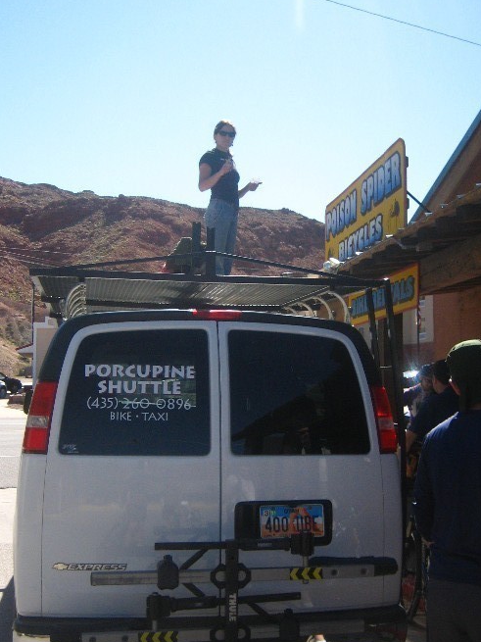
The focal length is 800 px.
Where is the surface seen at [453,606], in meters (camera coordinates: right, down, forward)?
(0.77, 1.03, 2.85)

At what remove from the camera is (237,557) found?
333 centimetres

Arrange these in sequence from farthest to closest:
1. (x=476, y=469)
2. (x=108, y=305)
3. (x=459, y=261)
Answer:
(x=459, y=261) → (x=108, y=305) → (x=476, y=469)

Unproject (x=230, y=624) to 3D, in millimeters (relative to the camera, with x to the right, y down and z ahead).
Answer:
(-41, 1262, 3294)

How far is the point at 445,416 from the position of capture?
5.47 meters

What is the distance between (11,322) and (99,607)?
74.1 metres

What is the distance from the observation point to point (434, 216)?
7.64 metres

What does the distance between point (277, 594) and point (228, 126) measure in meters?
5.41

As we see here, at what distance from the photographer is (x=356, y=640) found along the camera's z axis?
356 cm

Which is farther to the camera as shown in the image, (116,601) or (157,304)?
(157,304)

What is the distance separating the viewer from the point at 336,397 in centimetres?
386

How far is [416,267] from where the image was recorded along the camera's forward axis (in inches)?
389

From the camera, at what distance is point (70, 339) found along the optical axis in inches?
143

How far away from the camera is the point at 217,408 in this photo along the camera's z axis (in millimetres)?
3618

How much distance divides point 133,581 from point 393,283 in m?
8.11

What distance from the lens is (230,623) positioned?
3294mm

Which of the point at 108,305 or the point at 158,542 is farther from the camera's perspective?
the point at 108,305

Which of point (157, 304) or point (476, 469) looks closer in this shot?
point (476, 469)

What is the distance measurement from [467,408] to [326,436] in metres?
0.88

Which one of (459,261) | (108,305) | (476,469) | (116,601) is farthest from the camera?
(459,261)

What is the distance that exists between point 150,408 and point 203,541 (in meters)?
0.63

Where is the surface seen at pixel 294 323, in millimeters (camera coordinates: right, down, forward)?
(261, 15, 3879)

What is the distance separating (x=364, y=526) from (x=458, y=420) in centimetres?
92
